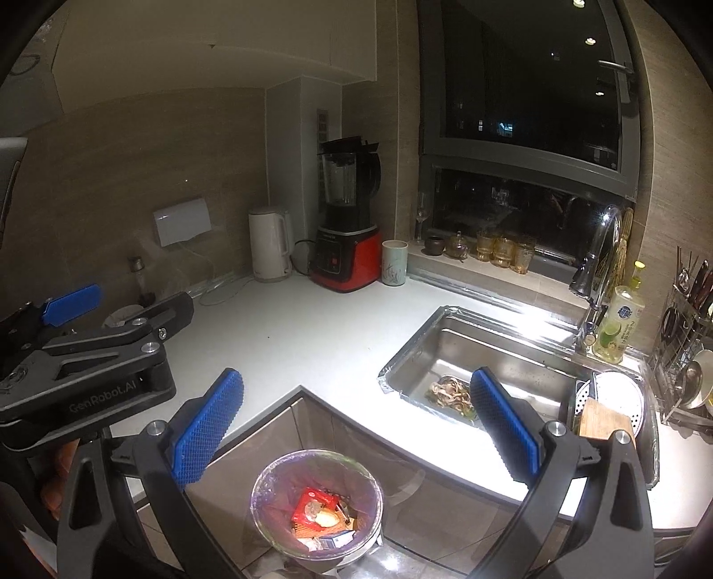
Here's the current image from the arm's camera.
Roughly how far is point (302, 390) from point (249, 418) in the actual scene? Round it.
approximately 13 cm
What's the camera's distance to point (249, 418)? Round it.
approximately 44 cm
What's the depth of point (324, 109) in this frame? Round it.
approximately 81 cm
Can you tell me whether point (485, 162) or point (414, 198) is closer to the camera?
point (485, 162)
Ranking point (302, 390) and point (324, 132) by distance from the camera, which comes out farther?
point (324, 132)
What depth would a depth sensor at the camera report for point (270, 193)? Round it.
approximately 98 cm
Tell me the distance between point (414, 198) and point (270, 193). Round it.
approximately 55 cm
